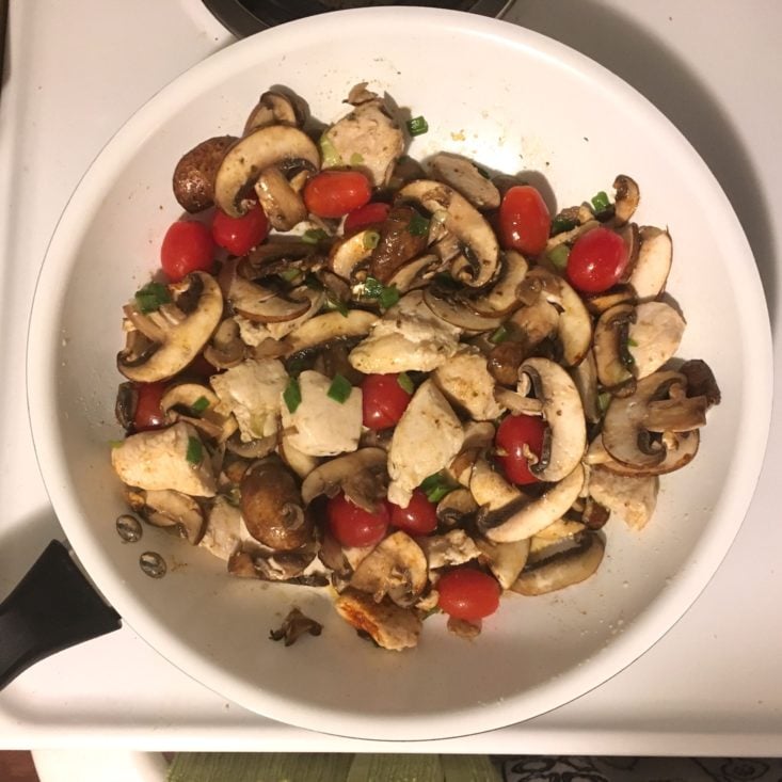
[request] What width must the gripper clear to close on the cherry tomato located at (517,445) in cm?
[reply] about 1.9 centimeters
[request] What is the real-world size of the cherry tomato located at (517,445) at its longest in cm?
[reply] about 2.7 centimeters
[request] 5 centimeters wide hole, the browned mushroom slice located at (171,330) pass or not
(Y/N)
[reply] Y
